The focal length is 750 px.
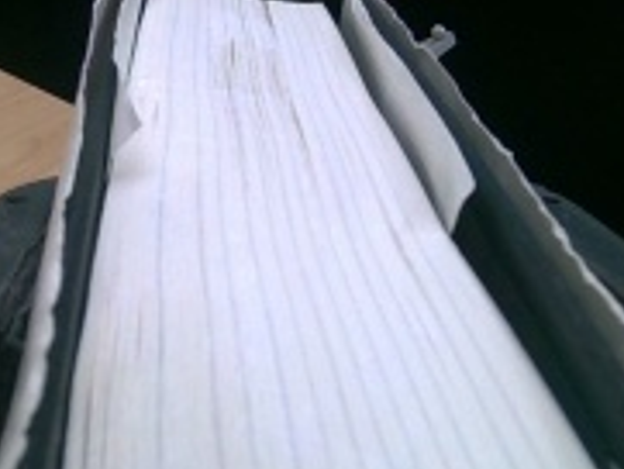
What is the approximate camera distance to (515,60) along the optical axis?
0.88 metres

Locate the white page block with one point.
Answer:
(287,329)

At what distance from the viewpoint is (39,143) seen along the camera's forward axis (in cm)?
46.9

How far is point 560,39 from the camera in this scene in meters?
0.85

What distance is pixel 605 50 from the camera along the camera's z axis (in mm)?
838

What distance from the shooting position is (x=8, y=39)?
126.0 centimetres

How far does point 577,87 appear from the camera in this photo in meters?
0.86

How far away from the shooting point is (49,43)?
1.21m
